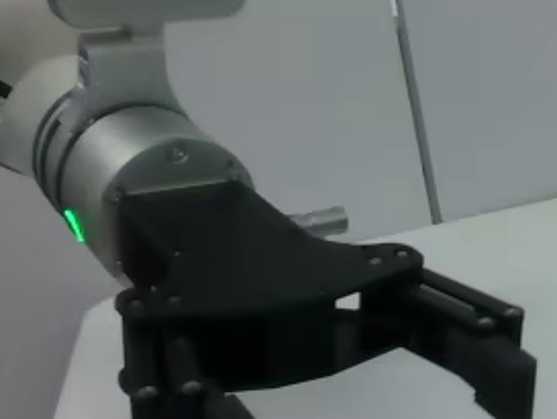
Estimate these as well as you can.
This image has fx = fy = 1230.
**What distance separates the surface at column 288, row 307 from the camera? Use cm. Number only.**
36.3

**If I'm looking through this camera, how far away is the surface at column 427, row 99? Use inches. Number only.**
31.5

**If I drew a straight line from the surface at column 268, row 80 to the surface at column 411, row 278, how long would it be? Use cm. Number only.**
42.6

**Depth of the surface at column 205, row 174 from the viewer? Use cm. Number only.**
43.9

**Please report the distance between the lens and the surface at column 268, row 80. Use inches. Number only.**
31.3

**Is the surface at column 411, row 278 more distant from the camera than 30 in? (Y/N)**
N.

